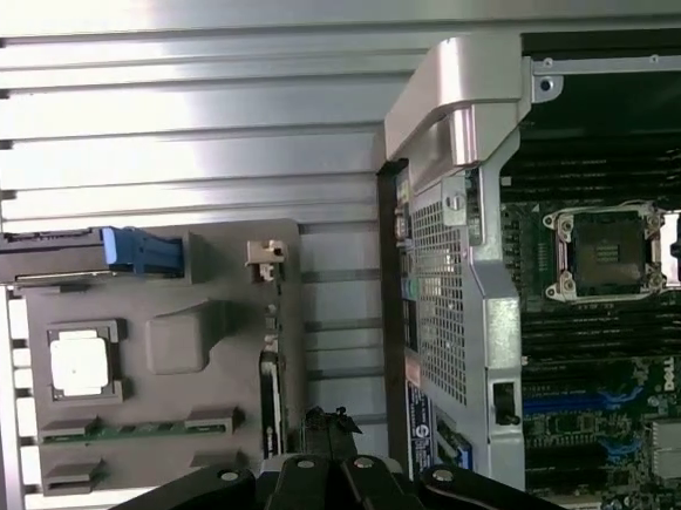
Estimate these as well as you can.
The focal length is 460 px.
Where, left or right, would the CPU socket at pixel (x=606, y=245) be in a top-bottom flipped copy of the picture? Answer: Right
Suppose the CPU socket gets flicked horizontally so it leaves the picture as soon as possible. Does it go right or left? Answer: Right
